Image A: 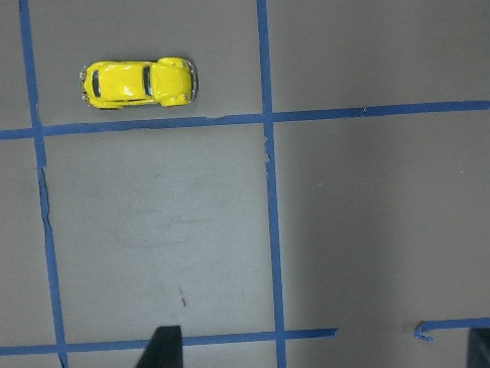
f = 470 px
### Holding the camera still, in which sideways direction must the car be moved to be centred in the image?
right

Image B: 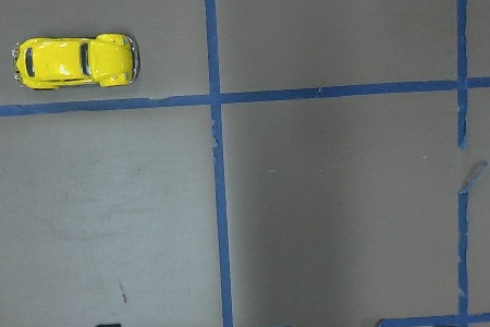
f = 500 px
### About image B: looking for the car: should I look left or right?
left

